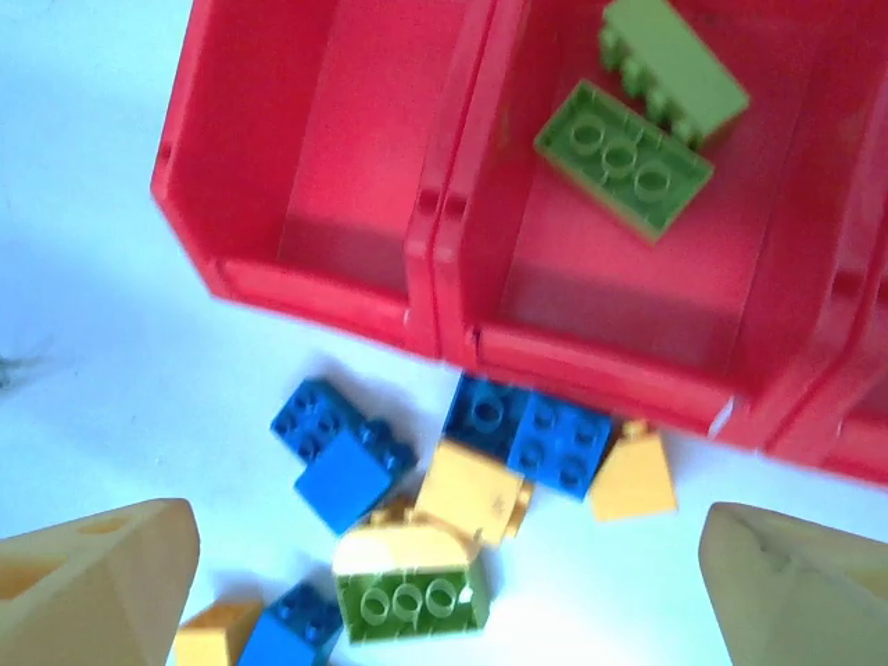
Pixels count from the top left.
If the lime green studded brick at (398, 604) were moved to the other side of the blue brick at (562, 437), which way would it travel in the picture, left or right?
right
From the camera's view, which way should the lime green lego at (618, 156) not be slid if it is meant to get closer to the lime green studded brick at (398, 604) sideways: left or right?
right
As the camera sees it, are both 'the gripper isn't left of the lime green lego at (618, 156)' and 'the lime green lego at (618, 156) isn't right of the gripper' true?
no
If the frame stays fixed, which way must the picture move to put the red tray at (704, 332) in the centre, right or left?
left
